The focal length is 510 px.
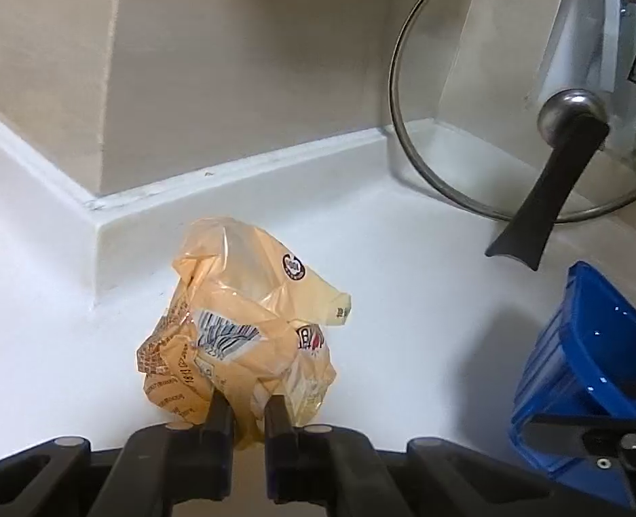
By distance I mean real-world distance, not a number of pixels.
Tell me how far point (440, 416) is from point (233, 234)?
0.549 ft

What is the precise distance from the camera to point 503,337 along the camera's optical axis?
0.356 m

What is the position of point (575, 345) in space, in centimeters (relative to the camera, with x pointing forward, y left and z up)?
(16.9, -9.7, -3.1)

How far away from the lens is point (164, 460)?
0.287ft

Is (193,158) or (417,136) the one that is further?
(417,136)

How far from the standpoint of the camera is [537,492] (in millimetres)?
76

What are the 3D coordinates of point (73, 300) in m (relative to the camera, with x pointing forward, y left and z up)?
(0.259, 0.136, -0.023)

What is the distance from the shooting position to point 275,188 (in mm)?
357

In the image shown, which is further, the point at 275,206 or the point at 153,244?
the point at 275,206

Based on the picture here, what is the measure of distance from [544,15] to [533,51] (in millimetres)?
46

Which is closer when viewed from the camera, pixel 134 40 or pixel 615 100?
pixel 134 40

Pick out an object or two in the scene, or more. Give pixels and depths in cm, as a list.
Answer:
- bin [584,355]: 16.3 cm
- crumpled orange wrapper [241,327]: 15.7 cm

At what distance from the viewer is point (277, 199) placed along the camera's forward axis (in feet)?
1.198

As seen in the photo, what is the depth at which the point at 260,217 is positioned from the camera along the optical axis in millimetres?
356

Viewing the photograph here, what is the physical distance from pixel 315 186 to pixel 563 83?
0.390m

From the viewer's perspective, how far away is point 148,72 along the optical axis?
0.230m

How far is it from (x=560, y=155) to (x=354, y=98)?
184 millimetres

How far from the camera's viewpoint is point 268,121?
334 mm
